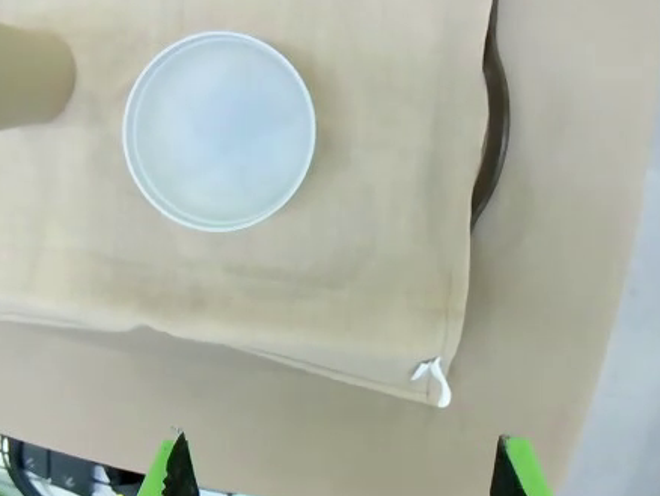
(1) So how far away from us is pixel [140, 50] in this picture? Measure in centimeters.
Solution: 34.3 cm.
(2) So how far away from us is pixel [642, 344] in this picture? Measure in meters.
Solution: 1.286 m.
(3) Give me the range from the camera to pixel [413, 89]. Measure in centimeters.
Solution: 33.4 cm.
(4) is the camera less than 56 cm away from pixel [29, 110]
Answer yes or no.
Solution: Yes.
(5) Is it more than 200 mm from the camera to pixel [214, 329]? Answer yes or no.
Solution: Yes.
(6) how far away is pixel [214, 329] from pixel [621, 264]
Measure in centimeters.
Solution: 28.6 cm.
